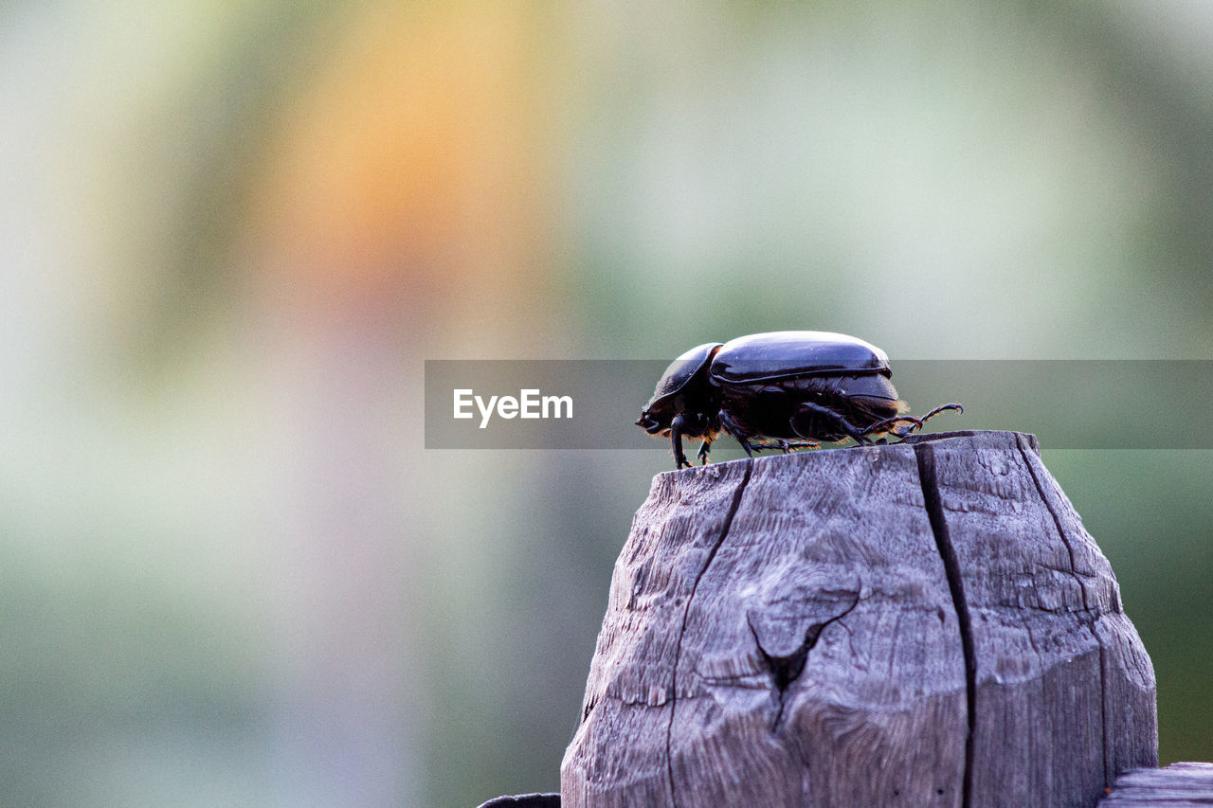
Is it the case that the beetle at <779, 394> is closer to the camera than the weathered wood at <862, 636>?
no
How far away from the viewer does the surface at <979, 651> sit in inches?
Roughly 6.5 inches from the viewpoint.
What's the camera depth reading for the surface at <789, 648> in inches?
It's roughly 6.5 inches from the lens.
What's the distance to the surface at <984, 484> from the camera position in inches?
I'd say 7.0 inches.
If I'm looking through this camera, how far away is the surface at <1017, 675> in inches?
Roughly 6.4 inches.
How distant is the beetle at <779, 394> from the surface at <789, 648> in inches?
The distance is about 2.2 inches.
